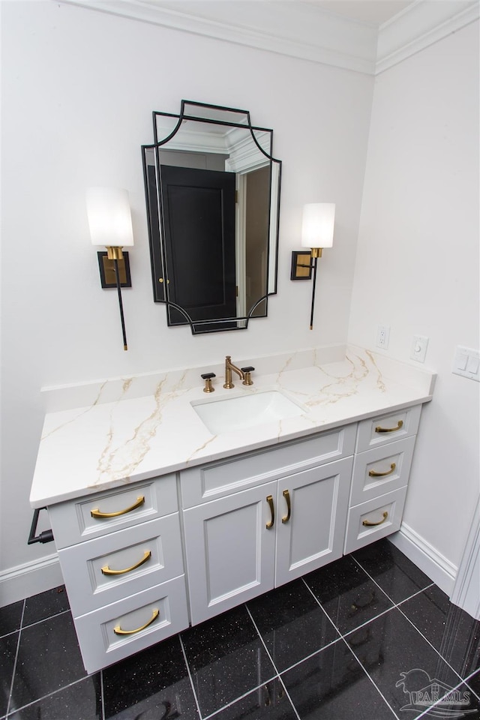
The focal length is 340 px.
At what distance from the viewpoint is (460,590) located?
1433 mm

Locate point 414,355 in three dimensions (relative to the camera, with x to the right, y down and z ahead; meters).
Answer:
(0.80, -0.02, 1.54)

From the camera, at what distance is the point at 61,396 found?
52.3 inches

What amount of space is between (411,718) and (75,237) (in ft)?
6.54

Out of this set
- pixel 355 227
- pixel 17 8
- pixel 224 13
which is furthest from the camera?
pixel 355 227

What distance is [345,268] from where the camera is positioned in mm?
1768

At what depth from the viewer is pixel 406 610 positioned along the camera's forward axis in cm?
142

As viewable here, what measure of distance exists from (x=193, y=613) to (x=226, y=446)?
68 centimetres

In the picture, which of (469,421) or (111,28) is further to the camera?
(469,421)

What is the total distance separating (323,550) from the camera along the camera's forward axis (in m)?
1.48

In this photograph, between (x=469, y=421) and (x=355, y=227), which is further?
(x=355, y=227)

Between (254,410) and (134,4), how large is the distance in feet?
5.05

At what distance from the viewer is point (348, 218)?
1696mm

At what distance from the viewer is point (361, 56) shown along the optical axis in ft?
4.86

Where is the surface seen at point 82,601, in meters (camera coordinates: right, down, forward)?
(-0.47, 0.73, 1.02)

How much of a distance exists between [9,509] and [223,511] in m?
0.92

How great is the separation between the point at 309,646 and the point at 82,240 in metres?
1.77

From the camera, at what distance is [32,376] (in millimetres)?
1289

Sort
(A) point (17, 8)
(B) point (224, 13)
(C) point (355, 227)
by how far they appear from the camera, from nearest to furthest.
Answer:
1. (A) point (17, 8)
2. (B) point (224, 13)
3. (C) point (355, 227)

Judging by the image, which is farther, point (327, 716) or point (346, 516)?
point (346, 516)

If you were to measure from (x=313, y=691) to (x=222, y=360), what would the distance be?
4.19 feet

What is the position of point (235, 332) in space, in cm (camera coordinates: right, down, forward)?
(-2, -13, 161)

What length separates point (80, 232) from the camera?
1.24 metres
